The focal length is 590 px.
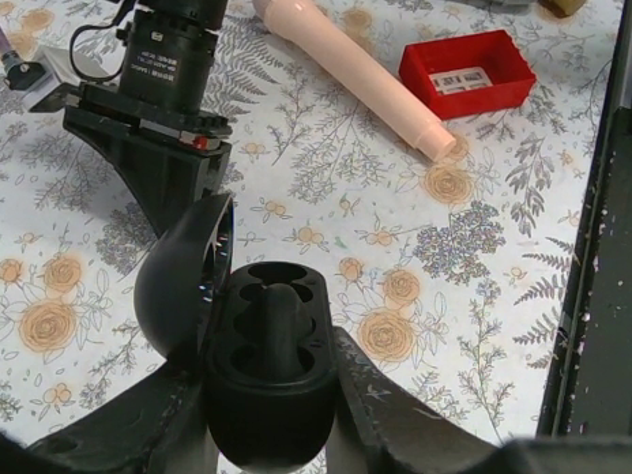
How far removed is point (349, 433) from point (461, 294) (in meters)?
0.366

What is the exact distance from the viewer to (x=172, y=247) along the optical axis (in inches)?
4.37

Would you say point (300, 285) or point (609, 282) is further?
point (609, 282)

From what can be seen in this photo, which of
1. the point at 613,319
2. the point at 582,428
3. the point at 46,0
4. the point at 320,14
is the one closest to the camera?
the point at 582,428

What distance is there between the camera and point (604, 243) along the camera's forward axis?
0.471 m

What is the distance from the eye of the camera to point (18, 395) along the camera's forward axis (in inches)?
14.57

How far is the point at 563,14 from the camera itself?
61.4cm

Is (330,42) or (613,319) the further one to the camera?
(330,42)

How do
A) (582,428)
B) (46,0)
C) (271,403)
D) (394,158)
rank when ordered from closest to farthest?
1. (271,403)
2. (582,428)
3. (394,158)
4. (46,0)

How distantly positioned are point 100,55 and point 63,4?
0.084 m

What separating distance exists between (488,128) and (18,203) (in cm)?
39.7

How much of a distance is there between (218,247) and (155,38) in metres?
0.278

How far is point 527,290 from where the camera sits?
0.445 meters

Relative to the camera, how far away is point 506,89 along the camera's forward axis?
515 mm

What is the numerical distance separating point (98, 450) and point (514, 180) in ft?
1.562

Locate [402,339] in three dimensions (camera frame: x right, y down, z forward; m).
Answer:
(0.060, 0.073, 0.415)

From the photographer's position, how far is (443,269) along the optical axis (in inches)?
17.66

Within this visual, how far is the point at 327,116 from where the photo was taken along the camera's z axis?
20.39 inches

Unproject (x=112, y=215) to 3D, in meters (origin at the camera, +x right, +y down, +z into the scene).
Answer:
(-0.159, -0.016, 0.448)

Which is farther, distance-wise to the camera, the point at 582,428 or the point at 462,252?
the point at 462,252

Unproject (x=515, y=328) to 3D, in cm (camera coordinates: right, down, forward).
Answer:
(14.3, 6.7, 42.7)

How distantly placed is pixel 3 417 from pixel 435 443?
37.2 centimetres

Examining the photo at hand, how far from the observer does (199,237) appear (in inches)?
4.47
